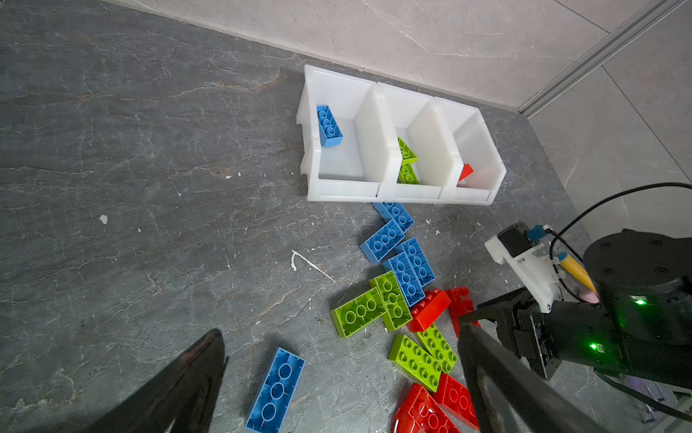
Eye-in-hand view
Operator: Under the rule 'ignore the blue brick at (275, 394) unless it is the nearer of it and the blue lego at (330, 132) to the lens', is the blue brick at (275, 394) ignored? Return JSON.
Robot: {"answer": "no"}
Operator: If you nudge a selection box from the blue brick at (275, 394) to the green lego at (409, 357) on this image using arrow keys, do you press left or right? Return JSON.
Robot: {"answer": "right"}
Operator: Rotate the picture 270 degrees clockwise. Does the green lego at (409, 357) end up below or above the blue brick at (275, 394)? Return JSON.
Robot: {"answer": "above"}
